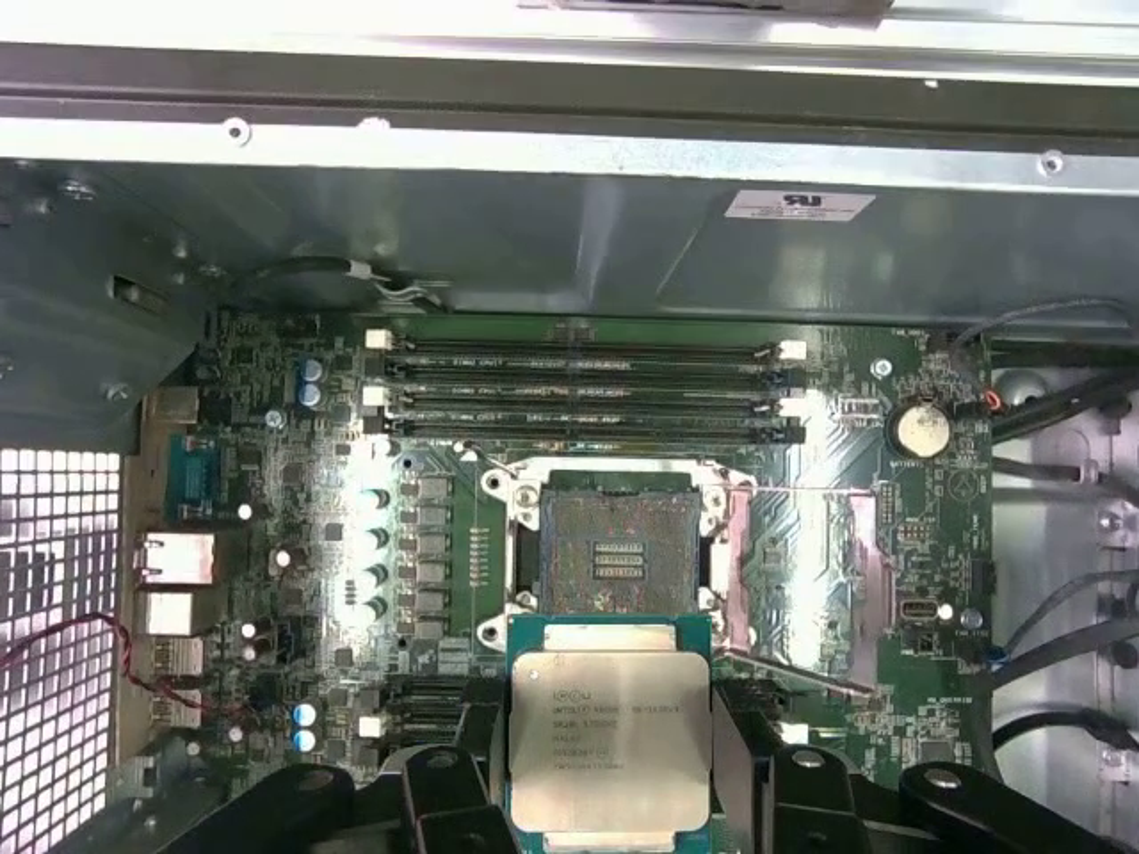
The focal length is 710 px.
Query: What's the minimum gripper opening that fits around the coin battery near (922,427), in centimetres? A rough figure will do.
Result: 2
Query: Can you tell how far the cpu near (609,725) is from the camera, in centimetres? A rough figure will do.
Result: 14
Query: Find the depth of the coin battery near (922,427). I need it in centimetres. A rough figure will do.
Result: 26
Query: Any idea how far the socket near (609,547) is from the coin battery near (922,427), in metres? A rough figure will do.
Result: 0.13
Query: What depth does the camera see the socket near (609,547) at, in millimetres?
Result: 261
